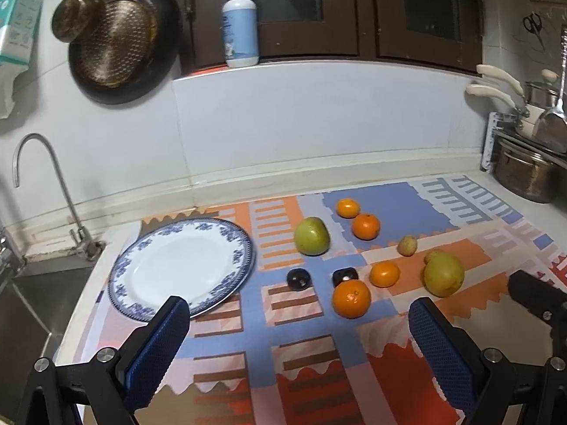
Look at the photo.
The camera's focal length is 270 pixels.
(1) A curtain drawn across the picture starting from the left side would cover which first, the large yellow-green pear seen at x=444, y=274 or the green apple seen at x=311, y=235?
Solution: The green apple
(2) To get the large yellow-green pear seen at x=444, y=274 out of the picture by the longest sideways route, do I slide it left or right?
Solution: Left
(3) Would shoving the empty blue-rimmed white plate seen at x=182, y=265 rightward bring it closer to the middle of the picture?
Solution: Yes
